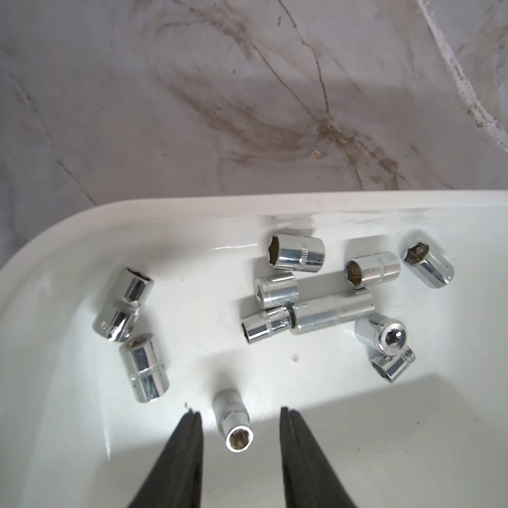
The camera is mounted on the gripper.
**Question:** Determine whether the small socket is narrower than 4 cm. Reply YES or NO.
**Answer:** YES

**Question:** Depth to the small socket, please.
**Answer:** 13 cm

